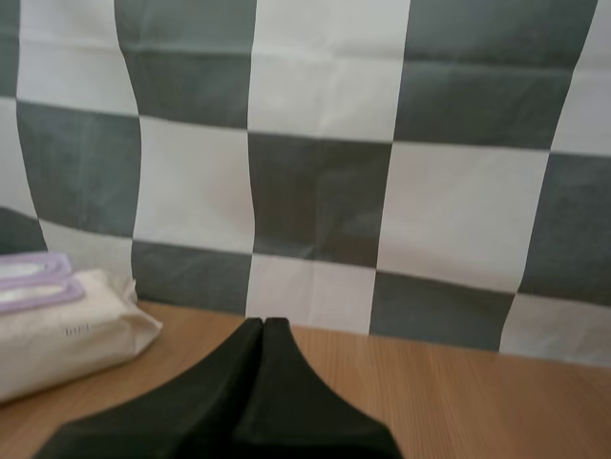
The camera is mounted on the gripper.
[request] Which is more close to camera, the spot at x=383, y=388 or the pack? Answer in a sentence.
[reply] The pack is closer to the camera.
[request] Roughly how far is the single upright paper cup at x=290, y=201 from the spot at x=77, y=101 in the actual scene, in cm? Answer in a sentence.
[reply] I don't see any single upright paper cup in this image.
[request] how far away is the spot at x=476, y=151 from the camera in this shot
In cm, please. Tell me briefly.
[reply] About 37.1 centimeters.
